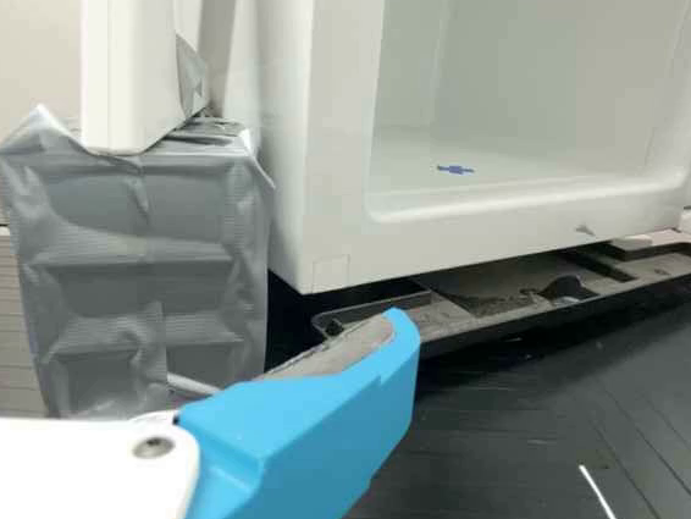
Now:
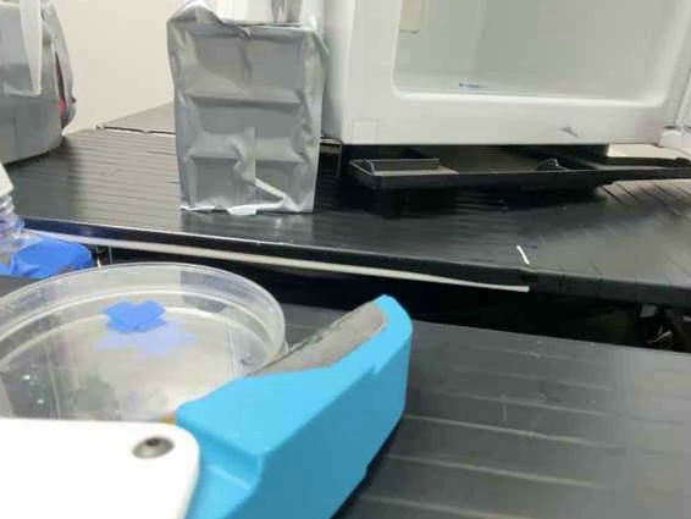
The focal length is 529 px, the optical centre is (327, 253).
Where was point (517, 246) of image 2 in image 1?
[583, 466]
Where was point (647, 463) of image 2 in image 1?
out of view
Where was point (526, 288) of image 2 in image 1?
out of view
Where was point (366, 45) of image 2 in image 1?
[327, 158]
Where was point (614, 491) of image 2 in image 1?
out of view
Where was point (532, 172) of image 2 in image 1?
[561, 307]
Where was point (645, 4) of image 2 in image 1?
[647, 62]
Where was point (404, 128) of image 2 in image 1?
[385, 260]
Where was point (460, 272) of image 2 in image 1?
out of view
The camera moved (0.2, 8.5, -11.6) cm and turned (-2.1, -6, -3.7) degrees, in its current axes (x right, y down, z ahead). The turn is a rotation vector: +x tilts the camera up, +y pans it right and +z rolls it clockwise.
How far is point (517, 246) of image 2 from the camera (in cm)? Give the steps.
In image 1: (583, 466)
Lens distortion: small
Without the rotation = (583, 466) rotated by (2.1, 6, 3.7) degrees = (636, 474)
Shift in y = 474 − 246 = 228 px
Pixels from centre = 474 − 253 = 221 px
Depth = (focal length × move down − pixels from centre × move ahead) ÷ shift = (529 × 8.5 − 221 × (-11.6)) ÷ 228 = (4496.5 − (-2563.6)) ÷ 228 = 7060.1 ÷ 228 = 31.0 cm
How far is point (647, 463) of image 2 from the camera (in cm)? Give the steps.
In image 1: out of view, so can't triangulate
Depth ≈ 13.4 cm
